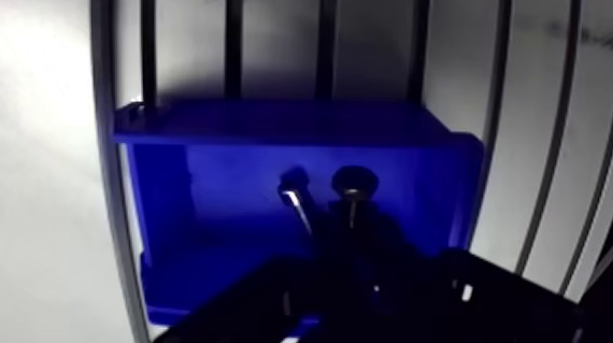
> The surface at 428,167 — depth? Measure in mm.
208
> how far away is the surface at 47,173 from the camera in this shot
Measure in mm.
230
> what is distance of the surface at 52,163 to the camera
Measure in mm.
228
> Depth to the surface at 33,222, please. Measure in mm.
245
